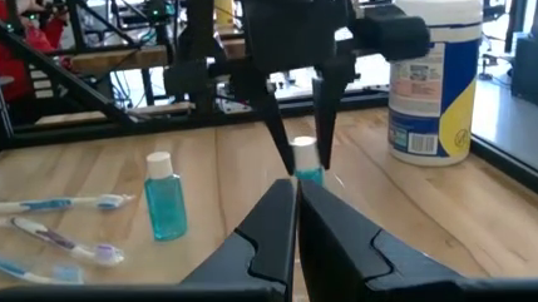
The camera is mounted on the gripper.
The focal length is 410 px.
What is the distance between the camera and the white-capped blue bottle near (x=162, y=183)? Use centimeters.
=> 39.8cm
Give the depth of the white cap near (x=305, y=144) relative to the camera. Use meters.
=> 0.301m
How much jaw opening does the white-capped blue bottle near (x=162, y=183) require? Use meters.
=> 0.034m
